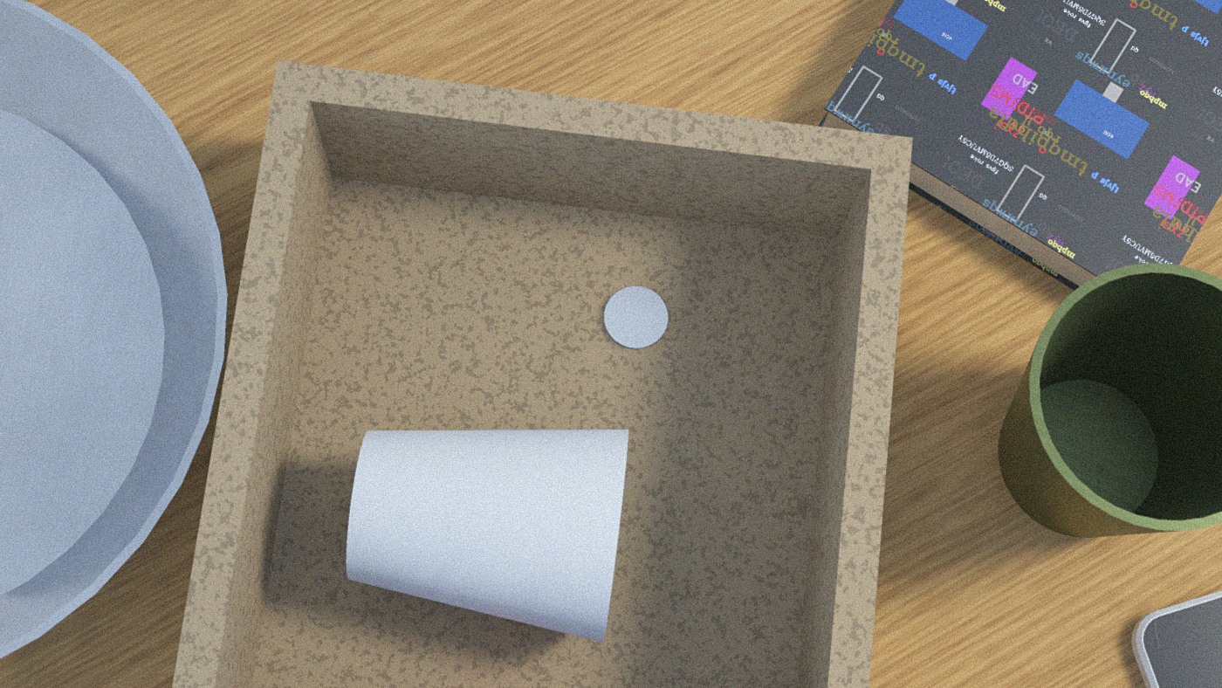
<question>Range to the spot at x=305, y=507? Round it.</question>
<answer>65 centimetres</answer>
<question>Let me know whether the cup at x=1122, y=408 is farther from the camera than 30 centimetres. True or false?</question>
<answer>true</answer>
<question>Given 44 centimetres, is the spot at x=49, y=603 nearer the camera than that? True or false?</question>
<answer>false</answer>
<question>From this vantage point, how far off is the spot at x=1124, y=93? Round it.</question>
<answer>68 centimetres</answer>
<question>Is the spot at x=412, y=557 nearer than 120 centimetres to the camera or not? True or false?</question>
<answer>true</answer>
<question>Which is further off, the spot at x=306, y=3 or the spot at x=291, y=139?</question>
<answer>the spot at x=306, y=3</answer>
